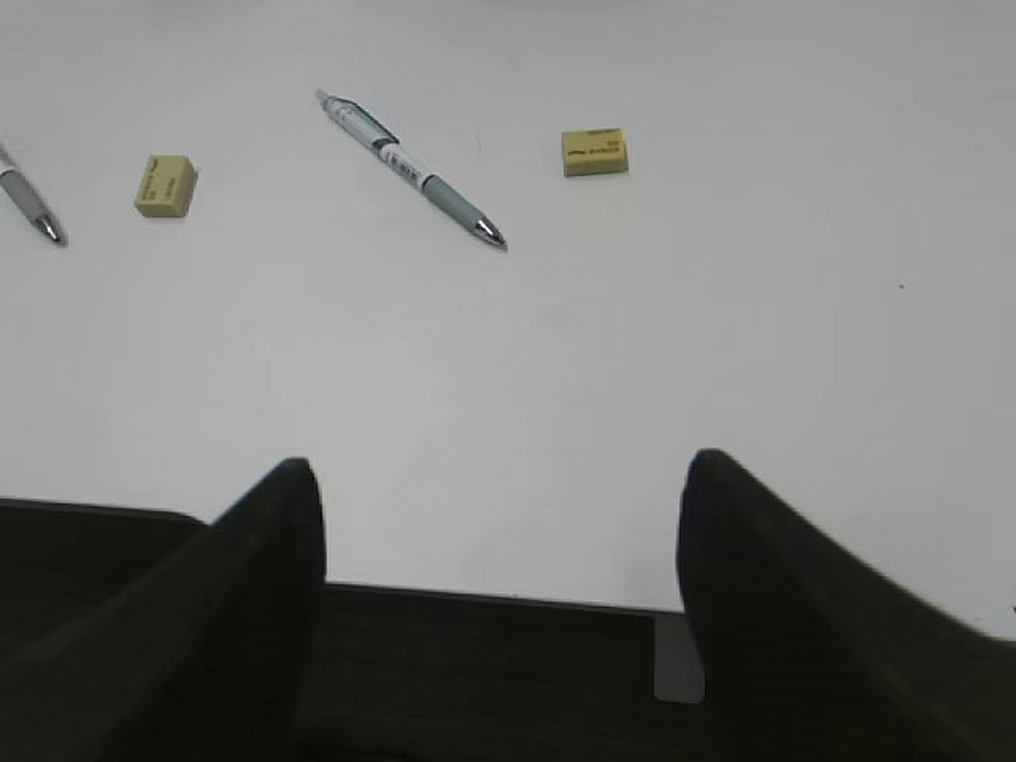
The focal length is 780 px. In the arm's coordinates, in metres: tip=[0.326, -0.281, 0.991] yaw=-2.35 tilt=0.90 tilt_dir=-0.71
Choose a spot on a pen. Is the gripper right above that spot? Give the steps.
Pen: pixel (346, 115)
Going straight down, the gripper lands at: (557, 722)
Error right in the picture ≈ -0.095 m
Error up in the picture ≈ 0.280 m
Picture right, in the arm's axes = (cos(yaw), sin(yaw)) = (cos(-2.35), sin(-2.35)) = (-0.703, -0.711)
Picture up, in the arm's axes = (-sin(yaw), cos(yaw)) = (0.711, -0.703)
Move = error right × picture right + error up × picture up = -0.095 × (-0.703, -0.711) + 0.280 × (0.711, -0.703) = (0.266, -0.129) m
Goal = tip + move = (0.326, -0.281) + (0.266, -0.129) = (0.592, -0.410) m
Length of the move = √(0.266² + (-0.129)²) = 0.296 m
Lined up (within 0.02 m)? 0.296 ≥ 0.02, so no
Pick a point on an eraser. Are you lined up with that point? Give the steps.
Eraser: pixel (594, 151)
Going straight down, the gripper lands at: (557, 722)
Error right in the picture ≈ 0.038 m
Error up in the picture ≈ 0.244 m
Picture right, in the arm's axes = (cos(yaw), sin(yaw)) = (cos(-2.35), sin(-2.35)) = (-0.703, -0.711)
Picture up, in the arm's axes = (-sin(yaw), cos(yaw)) = (0.711, -0.703)
Move = error right × picture right + error up × picture up = 0.038 × (-0.703, -0.711) + 0.244 × (0.711, -0.703) = (0.147, -0.199) m
Goal = tip + move = (0.326, -0.281) + (0.147, -0.199) = (0.473, -0.480) m
Length of the move = √(0.147² + (-0.199)²) = 0.247 m
Lined up (within 0.02 m)? 0.247 ≥ 0.02, so no
